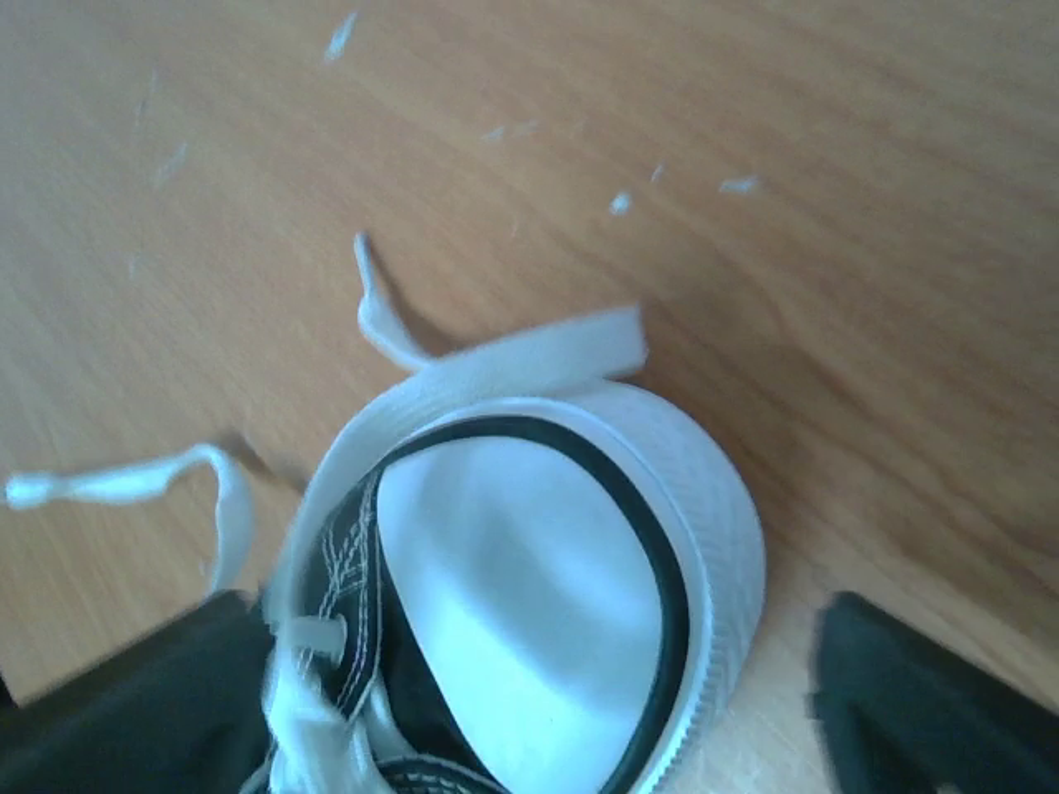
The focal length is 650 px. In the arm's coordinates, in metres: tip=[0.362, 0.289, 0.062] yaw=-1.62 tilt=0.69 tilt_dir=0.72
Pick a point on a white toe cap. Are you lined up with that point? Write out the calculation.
White toe cap: at (546, 579)
Spot straight below the gripper: (552, 617)
Offset right in the image ≈ -0.001 m
Offset up in the image ≈ 0.005 m
Image right, in the arm's axes = (cos(yaw), sin(yaw)) = (cos(-1.62), sin(-1.62)) = (-0.049, -0.999)
Image up, in the arm's axes = (-sin(yaw), cos(yaw)) = (0.999, -0.049)
Move = offset right × image right + offset up × image up = -0.001 × (-0.049, -0.999) + 0.005 × (0.999, -0.049) = (0.005, 0.001) m
New position = tip + move = (0.362, 0.289) + (0.005, 0.001) = (0.367, 0.290) m
Distance to move = √(0.005² + 0.001²) = 0.005 m
Lined up (within 0.02 m)? 0.005 < 0.02, so yes
